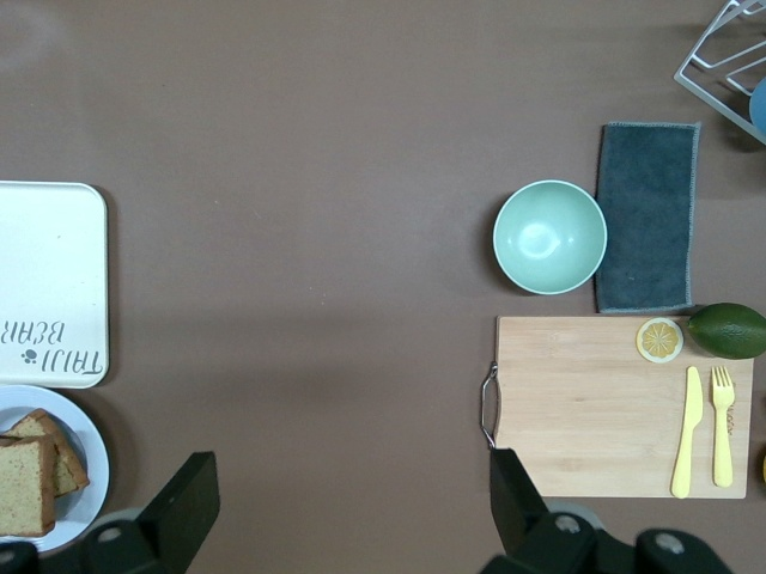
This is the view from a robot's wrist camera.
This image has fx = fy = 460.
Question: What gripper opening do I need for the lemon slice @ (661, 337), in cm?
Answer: The estimated width of the lemon slice @ (661, 337) is 6.0cm.

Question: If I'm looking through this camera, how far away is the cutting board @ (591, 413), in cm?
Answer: The camera sees the cutting board @ (591, 413) at a depth of 59.4cm.

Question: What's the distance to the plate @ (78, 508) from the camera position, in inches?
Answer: In this image, the depth of the plate @ (78, 508) is roughly 23.2in.

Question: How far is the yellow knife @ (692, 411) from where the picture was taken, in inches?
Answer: The range from the camera to the yellow knife @ (692, 411) is 23.3in.

